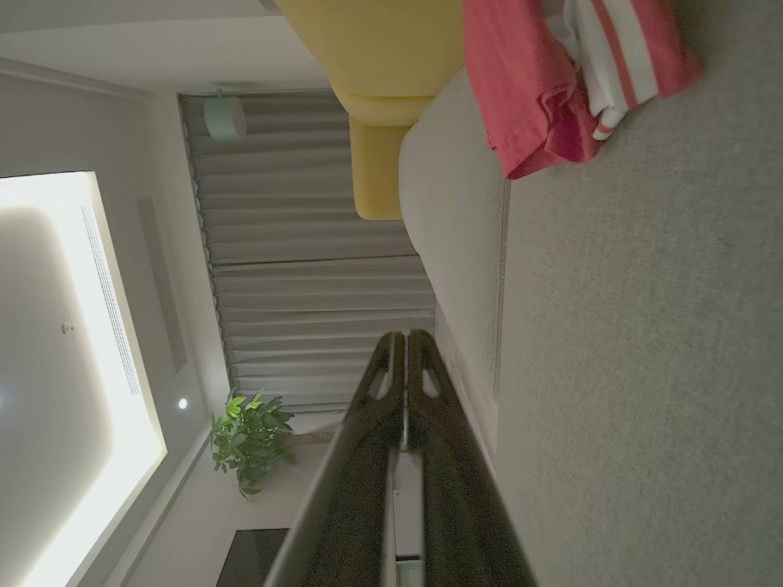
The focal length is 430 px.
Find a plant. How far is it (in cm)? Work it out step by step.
Pixel: (249, 434)
Edge pixels: (249, 402), (255, 492)
Apparent span = √((255 - 249)² + (492 - 402)²) = 90 px
Physical span ≈ 71.8 cm
Depth = focal length × physical span / apparent span = 430 × 71.8 / 90 = 343.0 cm
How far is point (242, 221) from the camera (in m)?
3.666
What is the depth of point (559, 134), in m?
0.209
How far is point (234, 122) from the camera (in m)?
2.953
